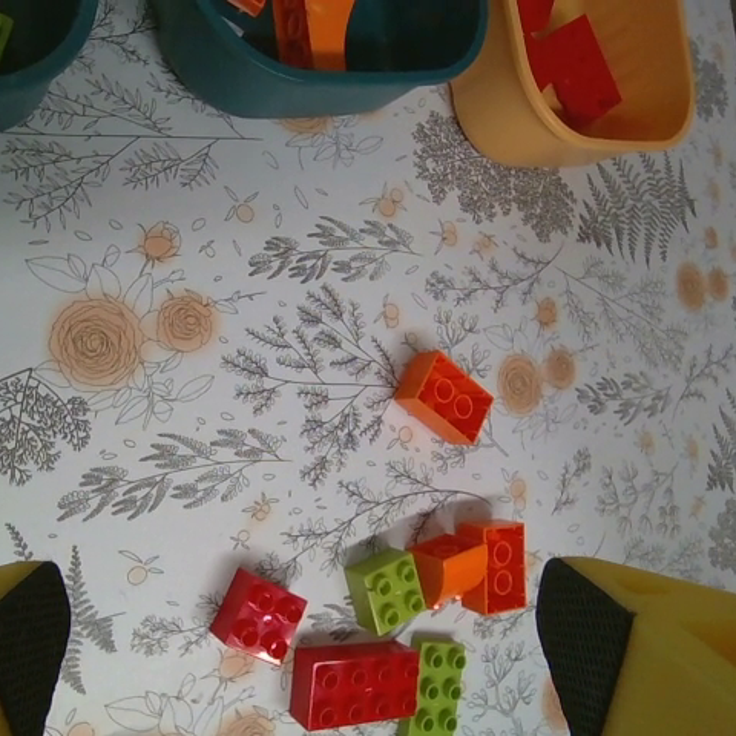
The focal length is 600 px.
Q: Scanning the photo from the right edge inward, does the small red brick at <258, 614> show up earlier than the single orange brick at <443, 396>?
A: no
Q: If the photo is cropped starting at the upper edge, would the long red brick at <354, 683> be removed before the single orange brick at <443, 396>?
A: no
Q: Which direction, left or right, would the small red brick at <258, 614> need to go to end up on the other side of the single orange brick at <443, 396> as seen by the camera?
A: right
